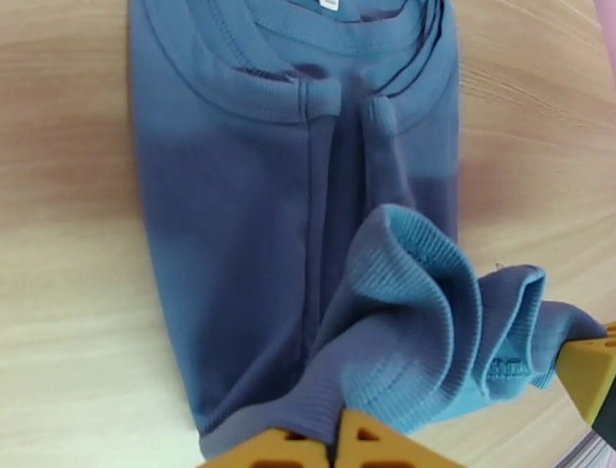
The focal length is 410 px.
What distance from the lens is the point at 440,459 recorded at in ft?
0.217

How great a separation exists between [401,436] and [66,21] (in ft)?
0.694

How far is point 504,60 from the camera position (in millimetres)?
278

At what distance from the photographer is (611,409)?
0.117m

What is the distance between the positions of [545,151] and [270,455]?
33.6cm

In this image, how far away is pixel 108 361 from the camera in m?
0.164

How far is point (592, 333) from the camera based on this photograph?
150 mm

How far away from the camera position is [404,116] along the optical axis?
21.9cm

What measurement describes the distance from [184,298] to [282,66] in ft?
0.396

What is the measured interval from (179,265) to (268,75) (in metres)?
0.099

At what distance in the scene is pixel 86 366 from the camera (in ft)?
0.521

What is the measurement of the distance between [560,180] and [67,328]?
15.26 inches

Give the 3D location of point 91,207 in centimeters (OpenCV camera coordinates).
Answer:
(-9.6, -1.1, 16.0)

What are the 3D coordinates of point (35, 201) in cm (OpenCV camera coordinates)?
(-12.2, -1.4, 14.8)

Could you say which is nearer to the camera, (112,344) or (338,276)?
(112,344)

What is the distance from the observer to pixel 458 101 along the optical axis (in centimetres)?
24.1

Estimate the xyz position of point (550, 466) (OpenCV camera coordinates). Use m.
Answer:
(0.288, 0.283, 0.354)

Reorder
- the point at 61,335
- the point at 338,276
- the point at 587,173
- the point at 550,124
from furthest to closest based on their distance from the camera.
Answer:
the point at 587,173 > the point at 550,124 > the point at 338,276 > the point at 61,335

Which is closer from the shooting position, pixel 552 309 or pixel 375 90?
pixel 552 309

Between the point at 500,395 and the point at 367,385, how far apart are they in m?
0.089

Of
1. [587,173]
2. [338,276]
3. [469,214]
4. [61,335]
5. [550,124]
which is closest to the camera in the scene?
[61,335]

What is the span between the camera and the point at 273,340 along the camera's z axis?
7.51 inches

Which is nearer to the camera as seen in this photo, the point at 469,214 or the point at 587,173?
the point at 469,214
